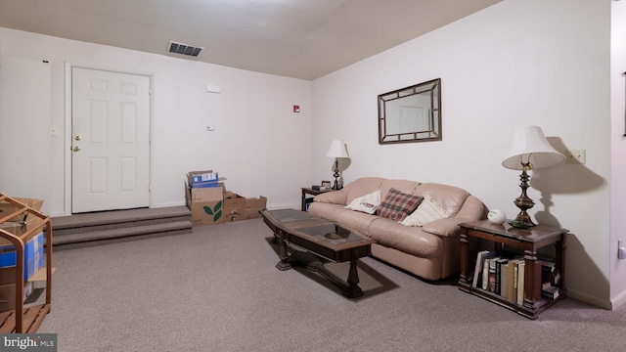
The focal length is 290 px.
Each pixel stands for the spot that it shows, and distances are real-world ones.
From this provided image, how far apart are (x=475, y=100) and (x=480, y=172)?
749 mm

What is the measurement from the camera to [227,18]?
3168 mm

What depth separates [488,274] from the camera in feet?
7.59

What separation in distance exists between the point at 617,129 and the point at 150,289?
3.83m

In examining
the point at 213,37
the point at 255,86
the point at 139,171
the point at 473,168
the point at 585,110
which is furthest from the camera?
the point at 255,86

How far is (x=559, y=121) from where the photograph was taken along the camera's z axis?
240 centimetres

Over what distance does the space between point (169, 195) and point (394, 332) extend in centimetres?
402

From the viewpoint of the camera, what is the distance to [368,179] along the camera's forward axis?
4250 mm

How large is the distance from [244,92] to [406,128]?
2914 mm

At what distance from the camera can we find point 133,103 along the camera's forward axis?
4.37 m

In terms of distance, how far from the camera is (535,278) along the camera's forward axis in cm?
207

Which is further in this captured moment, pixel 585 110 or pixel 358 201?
pixel 358 201

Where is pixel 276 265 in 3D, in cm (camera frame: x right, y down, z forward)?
(-37, 89, 292)

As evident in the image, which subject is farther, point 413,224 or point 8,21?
point 8,21

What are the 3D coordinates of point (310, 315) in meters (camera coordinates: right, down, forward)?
(-0.02, 0.96, 2.02)

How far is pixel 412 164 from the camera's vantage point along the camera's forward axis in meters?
3.76

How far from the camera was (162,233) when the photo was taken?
3941 mm

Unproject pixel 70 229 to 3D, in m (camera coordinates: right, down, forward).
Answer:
(-2.92, 0.64, 3.53)

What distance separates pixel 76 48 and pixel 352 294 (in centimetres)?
470

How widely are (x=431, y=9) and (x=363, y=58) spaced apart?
1573 millimetres

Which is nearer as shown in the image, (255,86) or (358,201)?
(358,201)

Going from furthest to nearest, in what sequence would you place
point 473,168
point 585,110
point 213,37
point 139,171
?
point 139,171 → point 213,37 → point 473,168 → point 585,110

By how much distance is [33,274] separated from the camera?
214 centimetres
